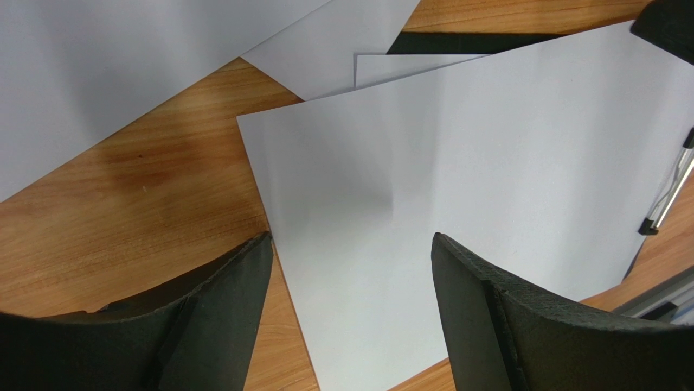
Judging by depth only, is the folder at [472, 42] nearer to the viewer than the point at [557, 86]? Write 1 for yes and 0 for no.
1
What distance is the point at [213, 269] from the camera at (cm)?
9.9
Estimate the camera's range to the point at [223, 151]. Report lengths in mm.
128
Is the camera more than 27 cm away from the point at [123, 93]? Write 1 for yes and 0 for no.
0
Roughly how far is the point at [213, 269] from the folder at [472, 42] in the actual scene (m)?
0.138
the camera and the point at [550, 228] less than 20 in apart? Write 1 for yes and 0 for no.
1
